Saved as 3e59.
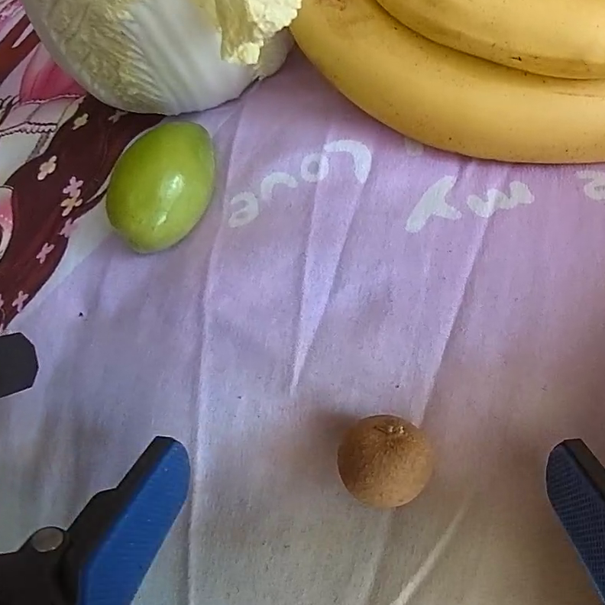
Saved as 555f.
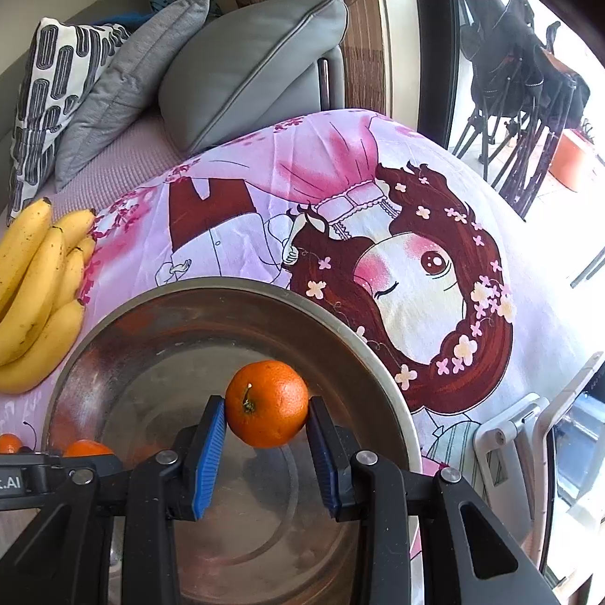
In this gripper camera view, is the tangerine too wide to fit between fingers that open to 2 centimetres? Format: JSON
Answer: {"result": true}
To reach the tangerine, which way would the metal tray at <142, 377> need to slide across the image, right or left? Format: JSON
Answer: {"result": "right"}
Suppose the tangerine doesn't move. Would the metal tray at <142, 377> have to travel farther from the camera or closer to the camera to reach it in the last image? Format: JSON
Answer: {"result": "closer"}
